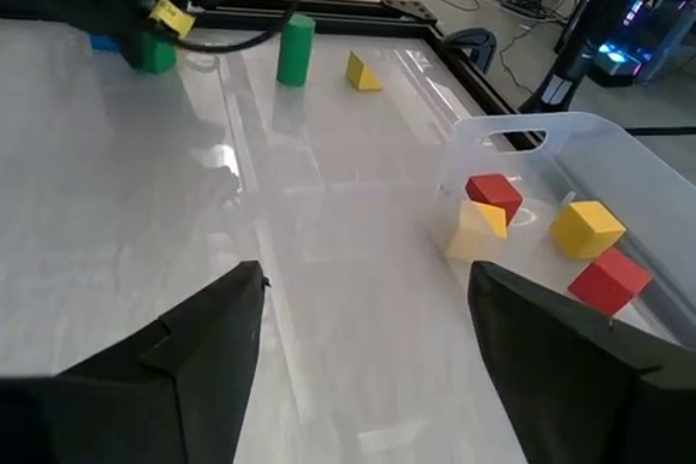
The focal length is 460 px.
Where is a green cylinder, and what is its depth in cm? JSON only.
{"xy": [297, 34], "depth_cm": 43.3}
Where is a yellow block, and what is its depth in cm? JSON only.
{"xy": [587, 229], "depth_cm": 32.6}
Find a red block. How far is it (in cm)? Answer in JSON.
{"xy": [611, 280], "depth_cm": 28.9}
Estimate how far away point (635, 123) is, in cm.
241.3
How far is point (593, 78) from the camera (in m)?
2.743
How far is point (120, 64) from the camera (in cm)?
44.6
